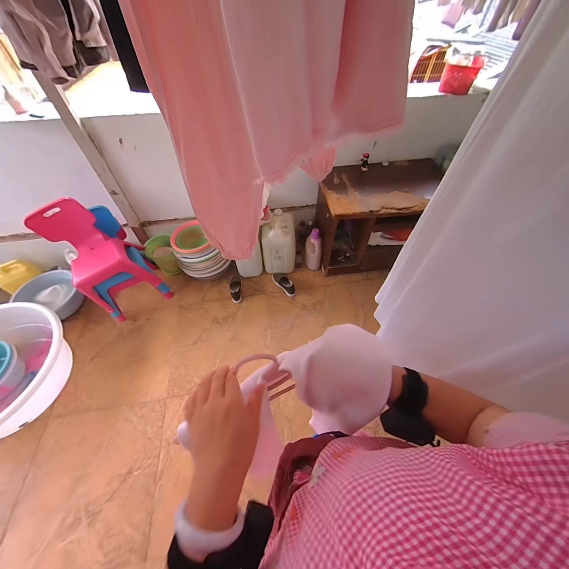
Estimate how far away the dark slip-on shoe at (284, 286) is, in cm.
172.9
